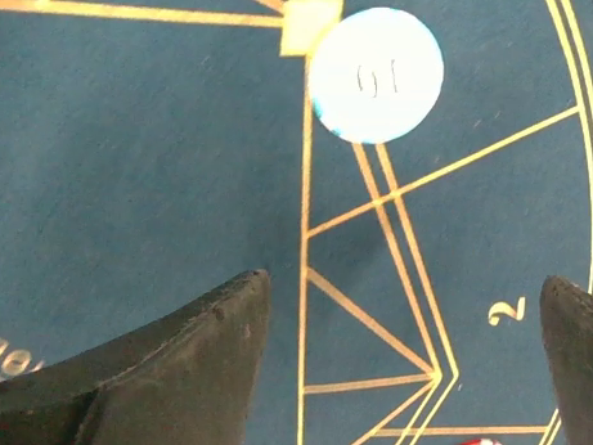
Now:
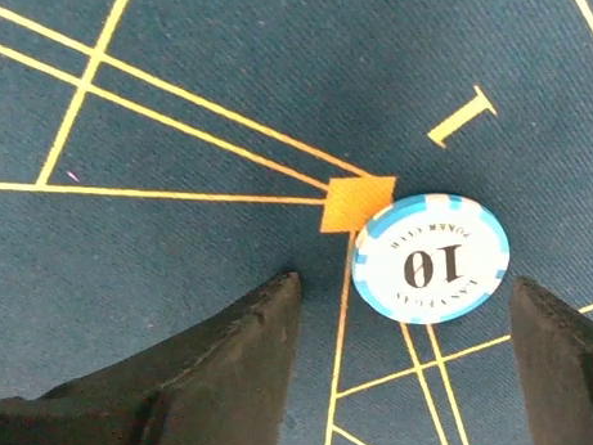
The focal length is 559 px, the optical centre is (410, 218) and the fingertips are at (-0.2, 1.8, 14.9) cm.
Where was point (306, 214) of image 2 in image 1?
[268, 37]
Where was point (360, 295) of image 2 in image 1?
[319, 119]
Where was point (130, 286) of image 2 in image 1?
[121, 109]
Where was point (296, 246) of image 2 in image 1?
[261, 68]
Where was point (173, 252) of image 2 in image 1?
[157, 73]
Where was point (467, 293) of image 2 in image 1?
[410, 112]
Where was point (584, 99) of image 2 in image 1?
out of view
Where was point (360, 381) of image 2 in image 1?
[327, 217]
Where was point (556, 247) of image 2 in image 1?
[481, 71]
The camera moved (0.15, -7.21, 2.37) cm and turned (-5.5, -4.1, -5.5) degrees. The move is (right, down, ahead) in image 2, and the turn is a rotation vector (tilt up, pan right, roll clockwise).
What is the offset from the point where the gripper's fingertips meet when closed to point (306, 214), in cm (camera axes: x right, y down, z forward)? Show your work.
Match in image 1: (268, 37)
Lens distortion: small
With the camera's turn undone = (268, 37) rotated by (5.5, 4.1, 5.5) degrees = (326, -33)
Disparity in y = -33 - 214 = -247 px
Pixels from centre = -33 - 218 = -251 px
Depth = (focal length * move down - pixels from centre * move ahead) / disparity = (559 * (-7.21) - (-251) * 2.37) / (-247) = (-4030.39 - (-594.87)) / (-247) = -3435.52 / (-247) = 13.9 cm
Right of the camera = (x - centre x) * depth / focal length = (306 - 410) * 13.9 / 559 = -2.6 cm
Down from the camera = (y - centre y) * depth / focal length = (214 - 218) * 13.9 / 559 = -0.1 cm
From the fingertips = (right, down, depth) - fingertips = (-2.6, -0.1, 13.9) - (-0.2, 1.8, 14.9) = (-2.4, -1.9, -1.0) cm
If I closed now, would that point be between the fingertips? no
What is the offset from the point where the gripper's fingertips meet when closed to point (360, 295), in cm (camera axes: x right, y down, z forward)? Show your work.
Match in image 1: (319, 119)
Lens distortion: small
With the camera's turn undone = (319, 119) rotated by (5.5, 4.1, 5.5) degrees = (371, 57)
Disparity in y = 57 - 295 = -238 px
Pixels from centre = 57 - 218 = -161 px
Depth = (focal length * move down - pixels from centre * move ahead) / disparity = (559 * (-7.21) - (-161) * 2.37) / (-238) = (-4030.39 - (-381.57)) / (-238) = -3648.82 / (-238) = 15.3 cm
Right of the camera = (x - centre x) * depth / focal length = (360 - 410) * 15.3 / 559 = -1.4 cm
Down from the camera = (y - centre y) * depth / focal length = (295 - 218) * 15.3 / 559 = 2.1 cm
From the fingertips = (right, down, depth) - fingertips = (-1.4, 2.1, 15.3) - (-0.2, 1.8, 14.9) = (-1.2, 0.3, 0.4) cm
If I closed now, would that point be between the fingertips? yes
